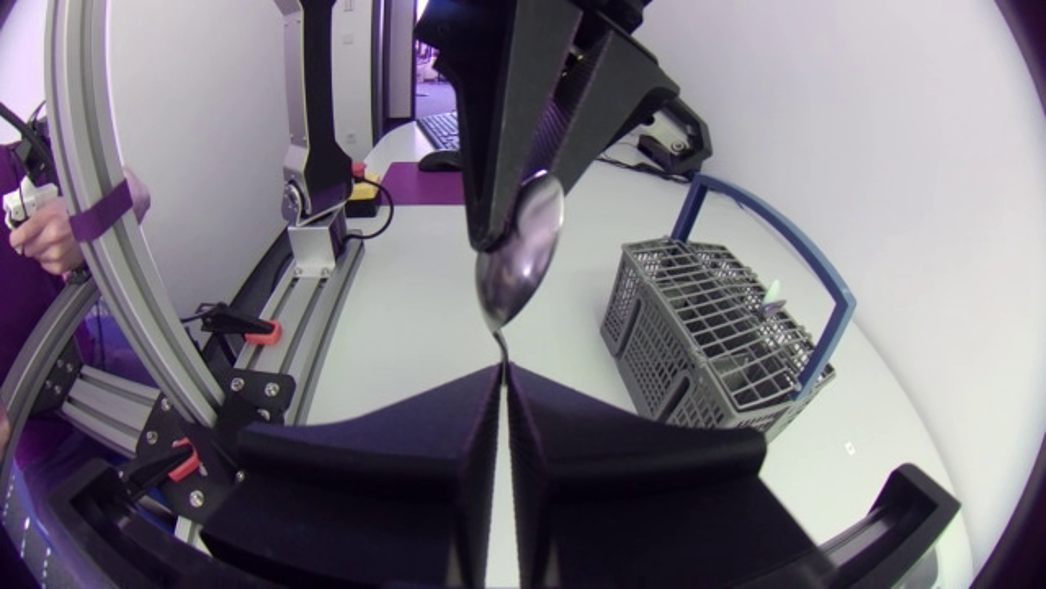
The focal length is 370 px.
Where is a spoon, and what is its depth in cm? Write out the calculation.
Pixel: (520, 251)
Endpoints: (483, 253), (542, 278)
Span in pixels = √((542 - 483)² + (278 - 253)²) = 64 px
Physical span ≈ 1.4 cm
Distance from the camera = focal length × physical span / span in pixels = 370 × 1.4 / 64 = 8.1 cm
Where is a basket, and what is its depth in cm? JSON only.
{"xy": [719, 334], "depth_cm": 26.6}
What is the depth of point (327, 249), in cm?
41.5
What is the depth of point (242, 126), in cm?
138.3
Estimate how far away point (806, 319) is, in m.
0.48
